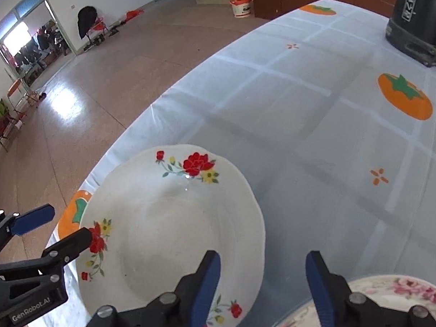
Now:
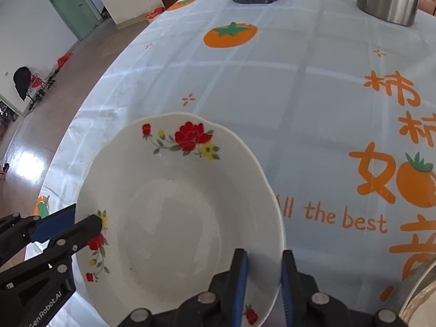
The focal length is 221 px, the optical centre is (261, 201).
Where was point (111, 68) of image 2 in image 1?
[230, 50]
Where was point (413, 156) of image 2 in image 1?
out of view
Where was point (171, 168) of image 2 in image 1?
moved
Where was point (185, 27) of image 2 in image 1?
[341, 48]
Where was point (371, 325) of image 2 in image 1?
on the gripper
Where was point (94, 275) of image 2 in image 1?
moved
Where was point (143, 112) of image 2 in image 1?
[309, 159]
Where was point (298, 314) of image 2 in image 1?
on the gripper
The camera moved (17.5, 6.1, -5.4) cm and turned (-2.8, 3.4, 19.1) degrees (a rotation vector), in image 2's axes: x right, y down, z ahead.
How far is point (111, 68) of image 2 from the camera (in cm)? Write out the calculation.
In image 1: (230, 50)
Lens distortion: too large to triangulate
Estimated depth ~ 32.4 cm
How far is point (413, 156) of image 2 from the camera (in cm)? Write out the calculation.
In image 1: out of view, so can't triangulate
Estimated depth ~ 18.3 cm
